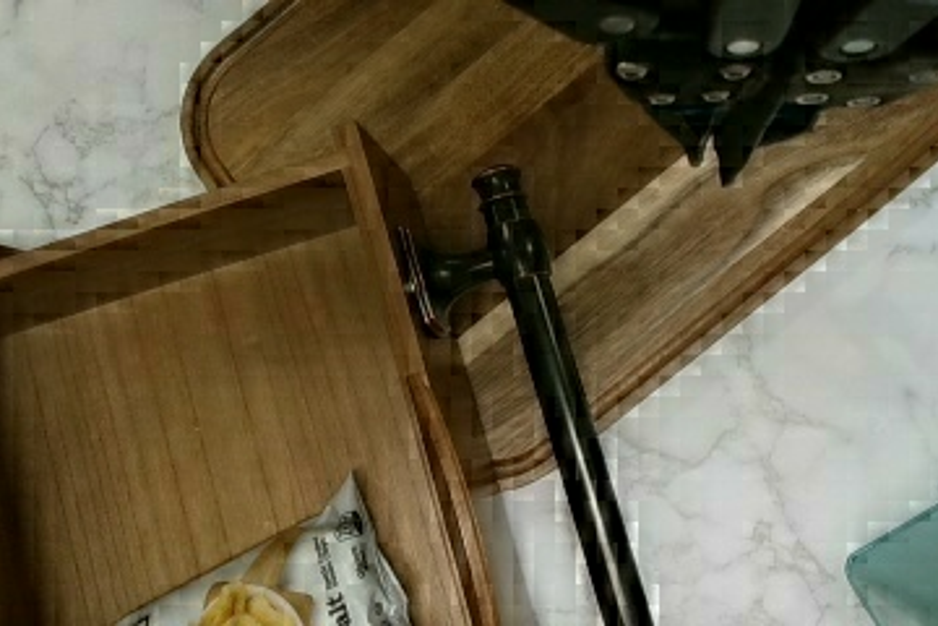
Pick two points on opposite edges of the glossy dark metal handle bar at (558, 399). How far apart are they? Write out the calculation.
Physical size ≈ 2.0 cm
Endpoints: (543, 404), (585, 392)
Size in the image = √((585 - 543)² + (404 - 392)²) = 44 px
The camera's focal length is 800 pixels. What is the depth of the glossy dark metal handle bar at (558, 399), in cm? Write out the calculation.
Depth = focal length × physical size / size in the image = 800 × 2.0 / 44 = 36.4 cm
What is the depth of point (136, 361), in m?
0.437
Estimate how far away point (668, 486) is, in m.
0.440
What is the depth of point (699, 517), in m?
0.437
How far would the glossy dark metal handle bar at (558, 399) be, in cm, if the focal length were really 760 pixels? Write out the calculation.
Depth = focal length × physical size / size in the image = 760 × 2.0 / 44 = 34.5 cm
